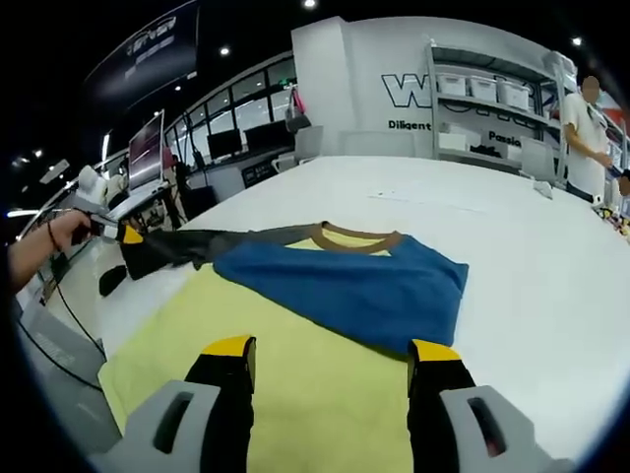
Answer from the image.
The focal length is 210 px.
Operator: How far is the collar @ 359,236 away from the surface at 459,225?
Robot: 18.2cm
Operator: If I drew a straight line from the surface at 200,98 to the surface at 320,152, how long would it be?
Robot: 366.2cm
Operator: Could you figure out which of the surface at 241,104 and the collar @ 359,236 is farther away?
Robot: The surface at 241,104
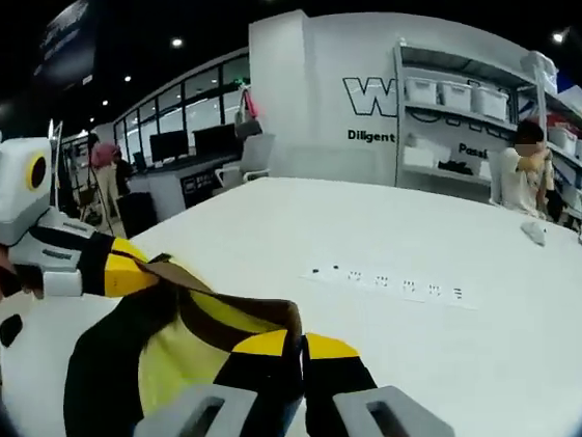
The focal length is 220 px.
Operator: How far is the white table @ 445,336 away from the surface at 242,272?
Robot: 30.4cm
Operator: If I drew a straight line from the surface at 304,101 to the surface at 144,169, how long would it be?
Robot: 204.5cm
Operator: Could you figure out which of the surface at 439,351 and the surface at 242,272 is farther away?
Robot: The surface at 242,272
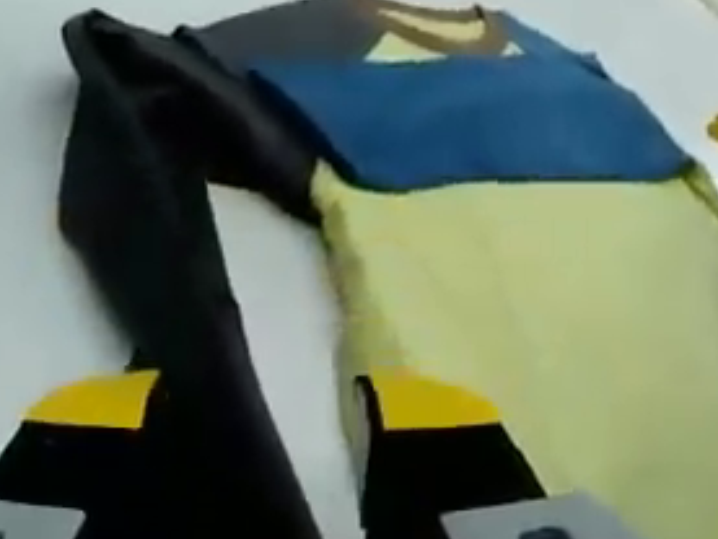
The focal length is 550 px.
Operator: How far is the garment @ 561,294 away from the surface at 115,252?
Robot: 18.4cm
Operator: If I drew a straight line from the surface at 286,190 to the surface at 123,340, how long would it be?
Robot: 8.5cm
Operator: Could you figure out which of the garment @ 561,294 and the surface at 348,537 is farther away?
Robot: The garment @ 561,294
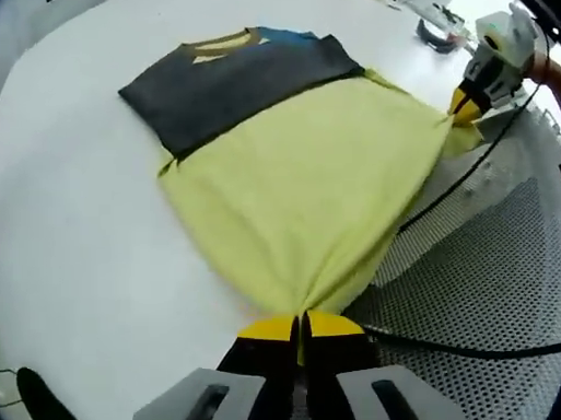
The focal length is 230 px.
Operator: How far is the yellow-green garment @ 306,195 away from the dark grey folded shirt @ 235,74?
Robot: 17.8cm
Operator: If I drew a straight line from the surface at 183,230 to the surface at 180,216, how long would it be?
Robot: 1.2cm
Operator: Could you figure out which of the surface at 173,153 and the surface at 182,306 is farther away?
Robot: The surface at 173,153
